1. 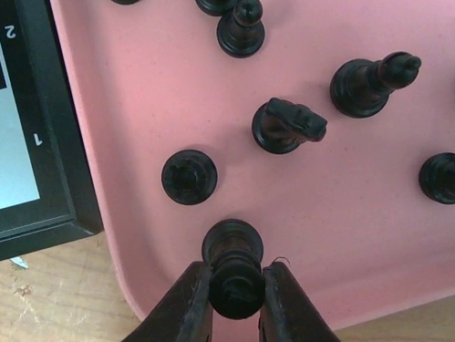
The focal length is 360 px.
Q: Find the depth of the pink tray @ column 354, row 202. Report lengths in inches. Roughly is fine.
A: The depth is 5 in.
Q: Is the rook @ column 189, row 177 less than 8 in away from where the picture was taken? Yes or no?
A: yes
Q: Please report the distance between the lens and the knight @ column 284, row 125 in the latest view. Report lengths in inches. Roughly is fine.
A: Its depth is about 4 in.
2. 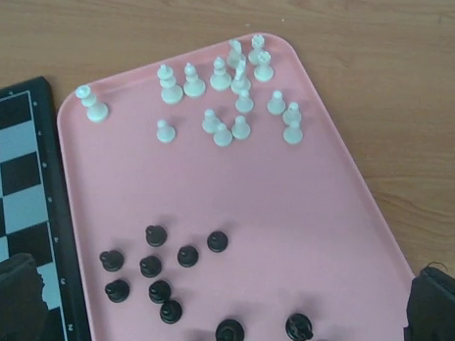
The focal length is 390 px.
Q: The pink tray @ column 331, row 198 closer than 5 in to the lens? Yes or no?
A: no
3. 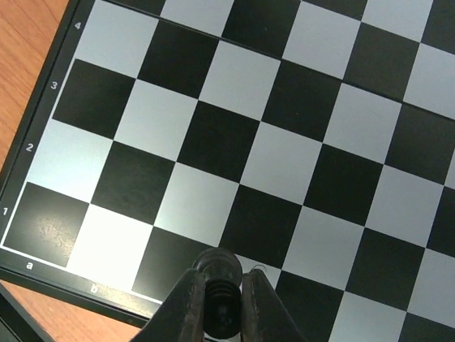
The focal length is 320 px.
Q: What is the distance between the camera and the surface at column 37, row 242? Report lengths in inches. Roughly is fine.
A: Roughly 6 in from the viewpoint.
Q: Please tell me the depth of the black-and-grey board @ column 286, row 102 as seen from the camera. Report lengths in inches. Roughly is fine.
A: Close to 6 in.
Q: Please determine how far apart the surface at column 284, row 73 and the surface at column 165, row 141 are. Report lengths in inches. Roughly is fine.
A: Best guess: 3 in.
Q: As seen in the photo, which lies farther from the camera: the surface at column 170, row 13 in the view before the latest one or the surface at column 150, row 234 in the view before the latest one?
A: The more distant is the surface at column 170, row 13 in the view before the latest one.
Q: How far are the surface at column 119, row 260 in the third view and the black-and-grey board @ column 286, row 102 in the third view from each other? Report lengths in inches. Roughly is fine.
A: About 4 in apart.
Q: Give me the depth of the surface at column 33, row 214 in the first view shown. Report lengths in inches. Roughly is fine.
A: The surface at column 33, row 214 in the first view shown sits about 4 in away.
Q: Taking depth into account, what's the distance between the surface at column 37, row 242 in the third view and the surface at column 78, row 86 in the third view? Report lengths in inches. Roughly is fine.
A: About 3 in apart.
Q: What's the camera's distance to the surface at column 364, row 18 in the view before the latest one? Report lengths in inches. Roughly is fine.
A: Close to 15 in.
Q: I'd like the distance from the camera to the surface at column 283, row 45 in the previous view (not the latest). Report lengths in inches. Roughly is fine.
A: Estimated at 14 in.
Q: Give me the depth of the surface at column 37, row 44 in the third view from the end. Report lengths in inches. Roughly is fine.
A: Roughly 4 in.
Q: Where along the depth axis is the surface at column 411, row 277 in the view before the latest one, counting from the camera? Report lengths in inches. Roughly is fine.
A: The depth is 10 in.
